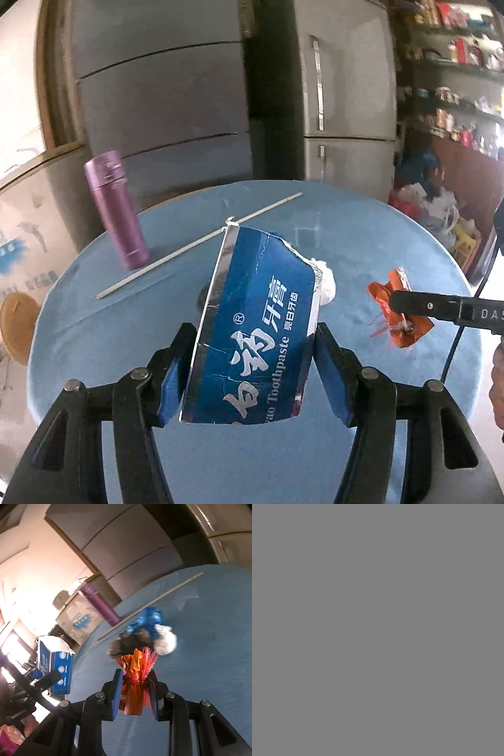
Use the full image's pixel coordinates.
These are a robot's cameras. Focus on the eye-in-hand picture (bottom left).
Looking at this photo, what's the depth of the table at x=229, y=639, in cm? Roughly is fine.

17 centimetres

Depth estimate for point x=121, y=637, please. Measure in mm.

321 millimetres

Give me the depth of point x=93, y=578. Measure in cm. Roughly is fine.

113 centimetres

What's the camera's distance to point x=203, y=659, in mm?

179 millimetres

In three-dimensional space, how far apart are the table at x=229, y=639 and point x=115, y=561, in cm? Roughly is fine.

84 centimetres

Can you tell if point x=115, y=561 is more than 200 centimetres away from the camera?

no

